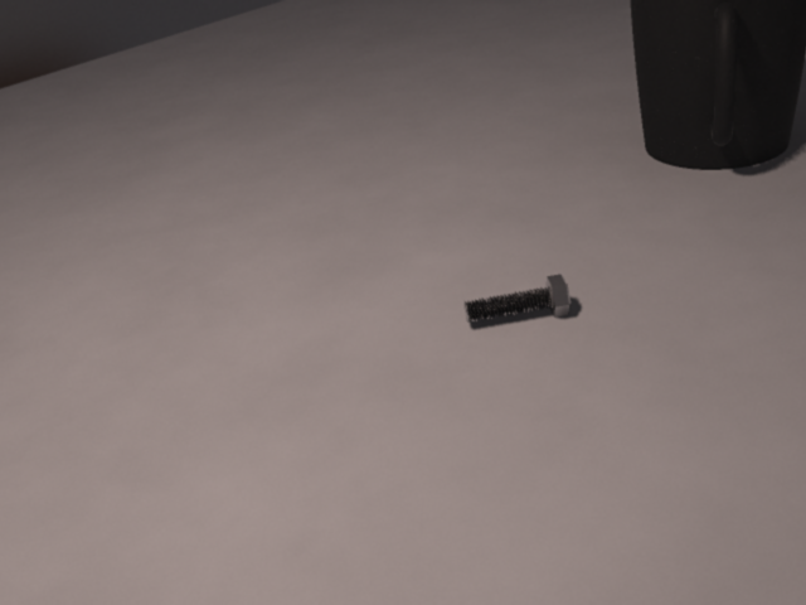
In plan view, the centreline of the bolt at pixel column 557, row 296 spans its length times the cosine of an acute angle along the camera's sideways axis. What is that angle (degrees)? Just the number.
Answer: 5
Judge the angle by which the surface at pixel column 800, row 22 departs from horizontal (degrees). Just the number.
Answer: 86
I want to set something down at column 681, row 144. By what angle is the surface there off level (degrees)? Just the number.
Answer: 84
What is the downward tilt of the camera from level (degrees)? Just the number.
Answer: 30
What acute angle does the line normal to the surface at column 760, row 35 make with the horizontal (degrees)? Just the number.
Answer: 3
